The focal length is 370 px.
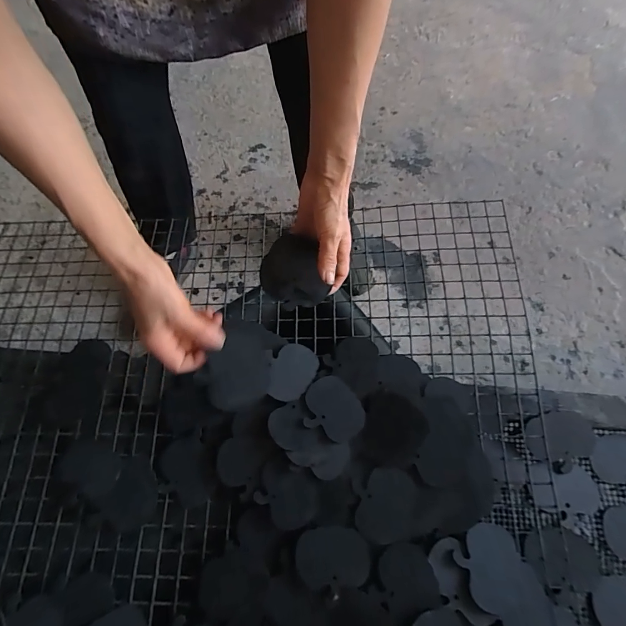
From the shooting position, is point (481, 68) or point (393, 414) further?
point (481, 68)

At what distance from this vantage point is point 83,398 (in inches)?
19.01

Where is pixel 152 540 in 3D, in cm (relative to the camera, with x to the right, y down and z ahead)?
(-19.0, 26.8, 43.0)

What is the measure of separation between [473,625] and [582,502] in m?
0.19

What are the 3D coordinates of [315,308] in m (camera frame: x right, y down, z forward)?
(0.003, -0.006, 0.504)

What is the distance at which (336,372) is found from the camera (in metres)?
0.47

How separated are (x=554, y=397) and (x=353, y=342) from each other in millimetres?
259

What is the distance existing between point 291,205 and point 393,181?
26.7cm

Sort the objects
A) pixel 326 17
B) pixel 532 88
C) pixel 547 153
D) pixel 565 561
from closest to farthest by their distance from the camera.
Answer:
pixel 326 17, pixel 565 561, pixel 547 153, pixel 532 88

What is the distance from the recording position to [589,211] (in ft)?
2.79

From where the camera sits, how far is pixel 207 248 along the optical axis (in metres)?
0.87

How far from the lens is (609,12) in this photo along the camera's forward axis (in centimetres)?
112.1

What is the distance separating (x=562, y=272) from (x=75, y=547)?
958 millimetres

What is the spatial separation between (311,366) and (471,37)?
121.8 cm

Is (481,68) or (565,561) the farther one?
(481,68)

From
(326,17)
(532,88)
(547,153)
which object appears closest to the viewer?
(326,17)

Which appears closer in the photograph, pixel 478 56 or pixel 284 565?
pixel 284 565

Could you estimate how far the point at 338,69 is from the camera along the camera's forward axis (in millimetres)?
306

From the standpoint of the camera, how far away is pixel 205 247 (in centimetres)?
86.8

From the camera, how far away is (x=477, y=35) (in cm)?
112.2

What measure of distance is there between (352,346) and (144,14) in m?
0.46

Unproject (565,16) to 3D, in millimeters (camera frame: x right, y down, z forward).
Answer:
(778, -913, 1124)

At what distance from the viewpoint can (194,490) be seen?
43.9cm
